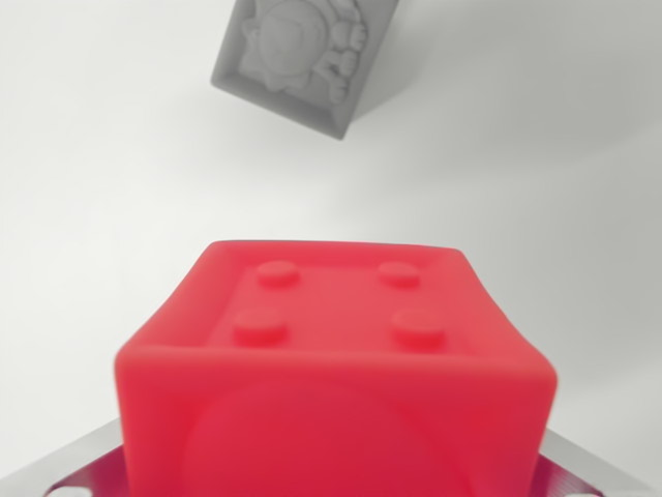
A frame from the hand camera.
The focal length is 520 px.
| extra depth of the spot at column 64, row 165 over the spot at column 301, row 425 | 0.19 m. |
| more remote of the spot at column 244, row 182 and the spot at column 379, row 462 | The spot at column 244, row 182. |
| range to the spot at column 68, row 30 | 0.24 m. |
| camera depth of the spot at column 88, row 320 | 0.28 m. |
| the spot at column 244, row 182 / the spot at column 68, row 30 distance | 0.10 m. |
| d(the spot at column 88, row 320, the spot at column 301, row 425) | 0.25 m. |
